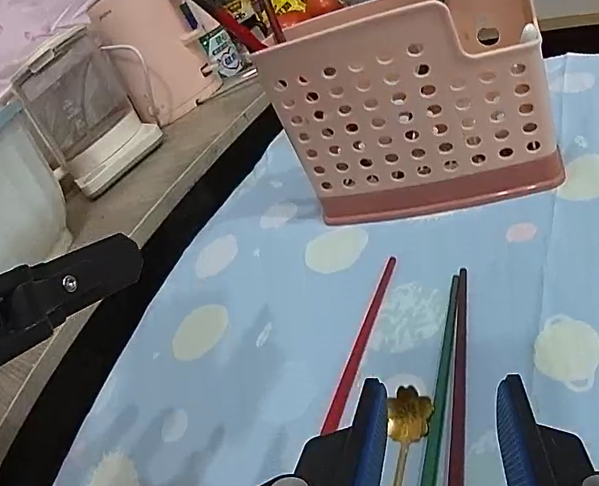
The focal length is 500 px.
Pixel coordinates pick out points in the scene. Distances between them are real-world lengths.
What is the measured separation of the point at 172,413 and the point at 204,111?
0.495 m

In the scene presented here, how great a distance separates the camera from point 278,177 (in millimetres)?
484

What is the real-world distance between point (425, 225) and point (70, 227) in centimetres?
48.5

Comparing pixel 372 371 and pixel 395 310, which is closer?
pixel 372 371

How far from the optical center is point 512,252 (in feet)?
0.907

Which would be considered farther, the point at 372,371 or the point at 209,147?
the point at 209,147

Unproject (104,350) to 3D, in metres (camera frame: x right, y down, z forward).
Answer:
(-0.191, 0.096, 0.444)

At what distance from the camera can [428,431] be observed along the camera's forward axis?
0.219 metres

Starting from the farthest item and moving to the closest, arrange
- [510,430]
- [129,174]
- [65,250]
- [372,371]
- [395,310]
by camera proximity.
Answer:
[129,174] > [65,250] > [395,310] > [372,371] > [510,430]

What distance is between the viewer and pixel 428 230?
1.079 feet

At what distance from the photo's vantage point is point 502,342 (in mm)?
235

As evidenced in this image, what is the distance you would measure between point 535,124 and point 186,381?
29.0 centimetres

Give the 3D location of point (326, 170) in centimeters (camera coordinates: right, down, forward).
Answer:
(1.8, -5.2, 36.1)

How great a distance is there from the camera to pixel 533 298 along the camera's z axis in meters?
0.244

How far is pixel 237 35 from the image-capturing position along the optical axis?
1.013 feet

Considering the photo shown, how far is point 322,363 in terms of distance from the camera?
0.287m

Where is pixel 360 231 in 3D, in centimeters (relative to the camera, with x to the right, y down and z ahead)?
(4.4, -0.8, 36.0)

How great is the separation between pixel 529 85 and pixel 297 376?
22.6 cm

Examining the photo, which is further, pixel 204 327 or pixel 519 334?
pixel 204 327

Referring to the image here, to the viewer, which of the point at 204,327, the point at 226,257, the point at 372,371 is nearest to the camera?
the point at 372,371

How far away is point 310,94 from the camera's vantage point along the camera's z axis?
1.073ft

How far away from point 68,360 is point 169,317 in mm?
119

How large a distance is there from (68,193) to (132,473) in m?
0.568
